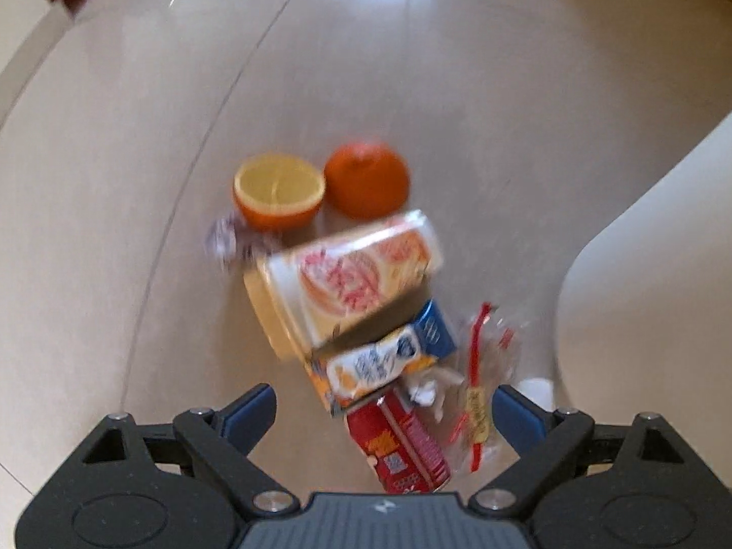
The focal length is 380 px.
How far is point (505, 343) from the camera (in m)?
0.307
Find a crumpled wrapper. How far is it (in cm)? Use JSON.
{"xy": [224, 235], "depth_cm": 29.1}
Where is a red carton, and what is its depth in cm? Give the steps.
Position in the image: (403, 446)
Opposite edges: (370, 463), (425, 429)
Size in pixels = √((425 − 370)² + (463 − 429)²) = 65 px
True size ≈ 4.8 cm
Depth = focal length × true size / size in pixels = 380 × 4.8 / 65 = 28.1 cm
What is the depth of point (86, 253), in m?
0.301
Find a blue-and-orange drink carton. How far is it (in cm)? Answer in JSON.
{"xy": [383, 359], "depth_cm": 26.3}
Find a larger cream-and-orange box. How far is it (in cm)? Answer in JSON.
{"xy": [349, 284], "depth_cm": 25.1}
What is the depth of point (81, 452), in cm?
6.4
